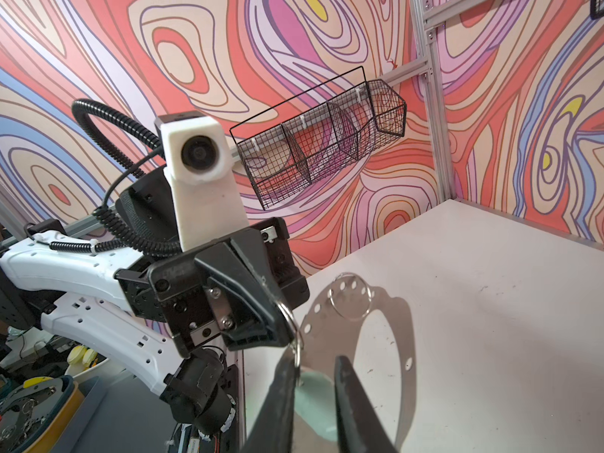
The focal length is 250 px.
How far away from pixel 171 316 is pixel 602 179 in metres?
0.694

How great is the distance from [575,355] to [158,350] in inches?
23.95

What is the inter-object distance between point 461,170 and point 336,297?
78.4cm

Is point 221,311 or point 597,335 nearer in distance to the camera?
point 221,311

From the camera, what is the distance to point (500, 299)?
0.445 meters

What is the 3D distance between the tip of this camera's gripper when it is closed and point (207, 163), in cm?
12.4

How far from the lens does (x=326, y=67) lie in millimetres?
625

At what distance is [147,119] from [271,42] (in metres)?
0.321

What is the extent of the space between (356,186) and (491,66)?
395 mm

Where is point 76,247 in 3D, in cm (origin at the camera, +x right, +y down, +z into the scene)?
(-26.4, 2.2, 30.7)

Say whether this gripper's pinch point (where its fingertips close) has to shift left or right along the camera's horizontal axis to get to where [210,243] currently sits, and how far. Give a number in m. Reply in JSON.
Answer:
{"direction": "left", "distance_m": 0.063}

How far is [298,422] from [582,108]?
64.8 centimetres

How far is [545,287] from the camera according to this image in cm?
43.1

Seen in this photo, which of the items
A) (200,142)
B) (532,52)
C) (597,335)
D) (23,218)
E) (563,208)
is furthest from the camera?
(23,218)

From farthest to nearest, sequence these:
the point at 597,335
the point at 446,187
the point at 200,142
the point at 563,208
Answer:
1. the point at 446,187
2. the point at 563,208
3. the point at 597,335
4. the point at 200,142

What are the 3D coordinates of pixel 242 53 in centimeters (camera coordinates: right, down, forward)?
(-13.2, -36.4, 57.5)

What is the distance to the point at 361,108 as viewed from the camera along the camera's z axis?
2.172ft

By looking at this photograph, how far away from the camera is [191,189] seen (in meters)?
0.167

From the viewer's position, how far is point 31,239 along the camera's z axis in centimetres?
33.8

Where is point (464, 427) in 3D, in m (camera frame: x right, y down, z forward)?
(0.215, 0.247, 0.324)

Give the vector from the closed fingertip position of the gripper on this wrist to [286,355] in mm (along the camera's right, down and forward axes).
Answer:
(-9, -1, 10)

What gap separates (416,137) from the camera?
2.430 ft

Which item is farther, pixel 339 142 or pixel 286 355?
pixel 339 142

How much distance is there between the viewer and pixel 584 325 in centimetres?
36.2

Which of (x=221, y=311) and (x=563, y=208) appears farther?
(x=563, y=208)

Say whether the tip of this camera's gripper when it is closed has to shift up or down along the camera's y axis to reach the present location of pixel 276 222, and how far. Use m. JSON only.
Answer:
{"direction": "up", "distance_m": 0.054}

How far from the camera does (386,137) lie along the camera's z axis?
2.189ft
